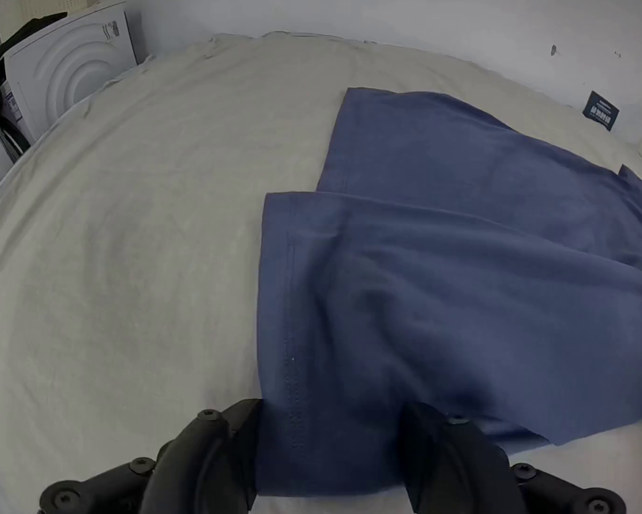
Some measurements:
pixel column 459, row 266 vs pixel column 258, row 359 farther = pixel column 459, row 266
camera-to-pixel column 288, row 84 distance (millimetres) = 307
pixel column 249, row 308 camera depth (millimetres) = 132
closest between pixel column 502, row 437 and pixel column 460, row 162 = pixel column 502, row 437
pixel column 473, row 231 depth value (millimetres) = 176
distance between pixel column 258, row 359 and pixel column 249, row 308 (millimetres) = 27
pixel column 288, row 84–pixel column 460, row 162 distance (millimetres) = 236
